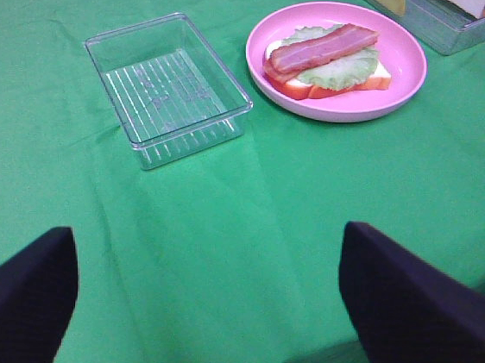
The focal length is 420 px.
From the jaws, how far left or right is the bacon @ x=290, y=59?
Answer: About 10.4 cm to the right.
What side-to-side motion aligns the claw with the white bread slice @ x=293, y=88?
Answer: For the white bread slice @ x=293, y=88: 10.6 cm to the right.
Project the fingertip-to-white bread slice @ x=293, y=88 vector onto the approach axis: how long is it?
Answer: The white bread slice @ x=293, y=88 is 38.0 cm ahead.
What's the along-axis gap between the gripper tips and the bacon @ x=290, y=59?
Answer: 40.2 cm.
